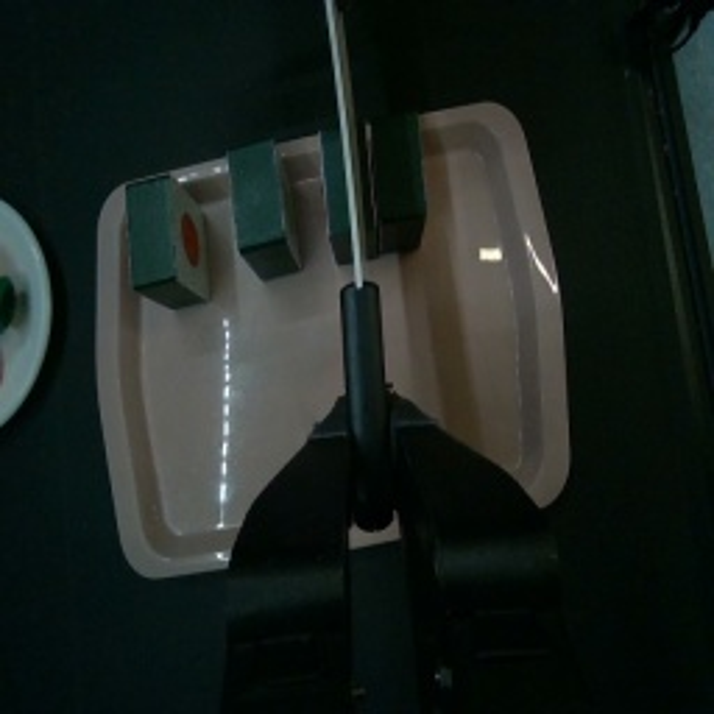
Going straight from the pink plastic tray at (475, 419) to the dark green sushi roll at (274, 210) covers 11.7 centimetres.
Along the camera's viewing axis, the spot at pixel (461, 336) is 21.0 centimetres out.
The photo places the dark green sushi roll at (274, 210) at a depth of 18.6 centimetres.
Seen from the camera, the pink plastic tray at (475, 419) lies at a depth of 20.8 centimetres.
